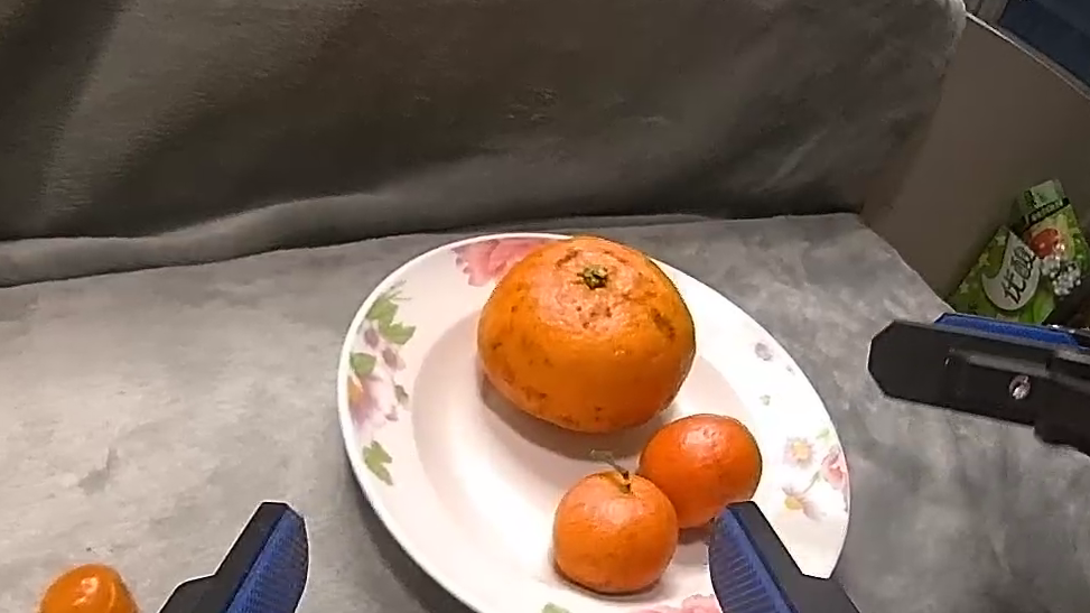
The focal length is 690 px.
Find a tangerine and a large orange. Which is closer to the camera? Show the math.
Tangerine: pixel (612, 519), depth ≈ 18.5 cm
Large orange: pixel (587, 337), depth ≈ 20.9 cm
Comparison: 18.5 < 20.9
Closer to the camera: tangerine
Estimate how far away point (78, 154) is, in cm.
22.4
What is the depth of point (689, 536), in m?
0.216
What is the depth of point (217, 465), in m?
0.200
